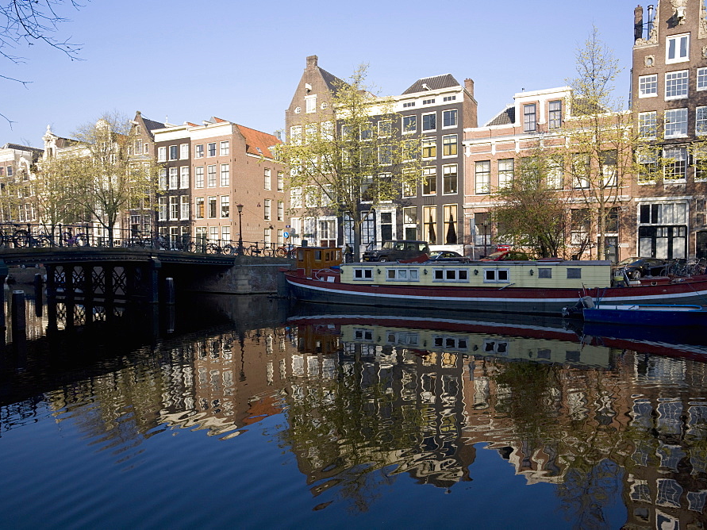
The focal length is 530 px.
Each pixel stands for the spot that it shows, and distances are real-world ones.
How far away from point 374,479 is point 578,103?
104 ft

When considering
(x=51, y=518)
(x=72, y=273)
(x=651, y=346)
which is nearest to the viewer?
(x=51, y=518)

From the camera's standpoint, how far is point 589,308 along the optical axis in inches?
998

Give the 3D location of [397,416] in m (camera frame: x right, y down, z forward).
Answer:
(0.94, 3.27, 11.49)

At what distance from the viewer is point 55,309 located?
116 feet

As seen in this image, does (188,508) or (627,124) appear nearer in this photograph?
(188,508)

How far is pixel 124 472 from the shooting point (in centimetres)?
899

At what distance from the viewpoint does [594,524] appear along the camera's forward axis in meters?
7.10

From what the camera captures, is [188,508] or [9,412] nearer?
[188,508]

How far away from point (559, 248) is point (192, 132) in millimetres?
38113

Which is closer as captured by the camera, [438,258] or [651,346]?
[651,346]

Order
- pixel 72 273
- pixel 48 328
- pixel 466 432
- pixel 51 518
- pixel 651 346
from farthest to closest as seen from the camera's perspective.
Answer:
pixel 72 273, pixel 48 328, pixel 651 346, pixel 466 432, pixel 51 518

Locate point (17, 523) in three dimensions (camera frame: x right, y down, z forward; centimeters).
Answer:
(-468, 360, 742)

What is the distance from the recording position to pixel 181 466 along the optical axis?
362 inches

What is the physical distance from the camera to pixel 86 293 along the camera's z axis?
39.6m

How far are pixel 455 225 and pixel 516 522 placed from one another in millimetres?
39702

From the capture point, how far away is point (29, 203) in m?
49.9

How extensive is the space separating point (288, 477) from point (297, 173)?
3397 centimetres

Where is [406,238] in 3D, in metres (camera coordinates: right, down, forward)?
(4.78, -2.40, 47.85)

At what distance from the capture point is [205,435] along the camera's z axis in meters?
10.7

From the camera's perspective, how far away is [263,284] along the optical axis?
42339 mm

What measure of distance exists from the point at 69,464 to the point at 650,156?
39.7 metres

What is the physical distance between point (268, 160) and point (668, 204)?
1529 inches
